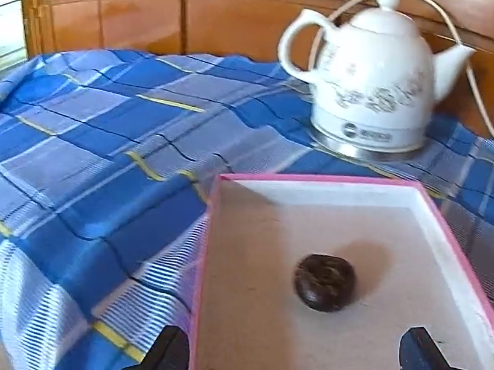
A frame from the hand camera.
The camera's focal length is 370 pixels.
Question: Which image half, left or right, should the arm drop a lid in so it shares a side with the dark round fruit at pixel [324, 281]?
Answer: right

Question: If this photo were flipped top-to-bottom, on which side of centre would the dark round fruit at pixel [324, 281] be: right or left?
Answer: right

